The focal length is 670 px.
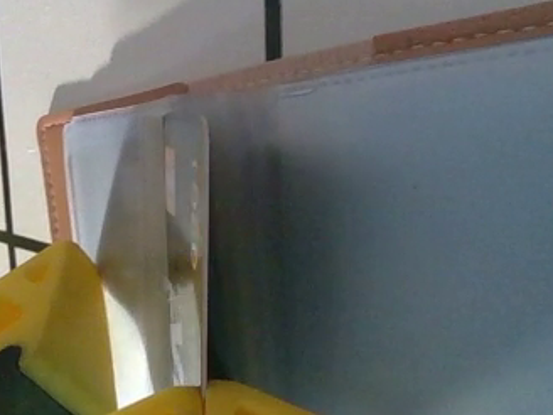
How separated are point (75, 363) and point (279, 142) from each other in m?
0.06

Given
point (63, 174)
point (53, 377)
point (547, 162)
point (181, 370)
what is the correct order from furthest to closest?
point (63, 174)
point (181, 370)
point (53, 377)
point (547, 162)

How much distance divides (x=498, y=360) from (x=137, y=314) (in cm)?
8.1

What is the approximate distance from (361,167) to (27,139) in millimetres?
107

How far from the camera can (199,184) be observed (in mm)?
124

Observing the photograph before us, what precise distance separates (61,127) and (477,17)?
107mm

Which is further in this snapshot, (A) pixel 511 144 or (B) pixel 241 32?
(B) pixel 241 32

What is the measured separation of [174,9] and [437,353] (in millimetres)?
83

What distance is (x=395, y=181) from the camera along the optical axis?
0.352 feet

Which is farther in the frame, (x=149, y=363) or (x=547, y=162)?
(x=149, y=363)

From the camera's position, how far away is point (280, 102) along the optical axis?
0.12 m

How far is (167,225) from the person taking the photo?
138 mm

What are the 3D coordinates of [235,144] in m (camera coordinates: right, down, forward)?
(-0.008, -0.012, 0.128)

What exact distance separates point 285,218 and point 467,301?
0.04m

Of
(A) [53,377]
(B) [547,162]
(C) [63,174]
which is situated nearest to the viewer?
(B) [547,162]

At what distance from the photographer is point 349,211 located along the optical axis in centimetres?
11.4

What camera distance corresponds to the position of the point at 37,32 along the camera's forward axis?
0.17 m

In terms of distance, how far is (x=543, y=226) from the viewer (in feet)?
0.31

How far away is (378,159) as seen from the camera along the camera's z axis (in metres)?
0.11

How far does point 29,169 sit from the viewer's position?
0.590 ft

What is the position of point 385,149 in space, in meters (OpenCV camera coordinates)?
(0.017, -0.009, 0.107)

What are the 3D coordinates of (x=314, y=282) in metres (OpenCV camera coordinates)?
(0.006, 0.013, 0.121)

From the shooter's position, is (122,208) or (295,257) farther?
(122,208)
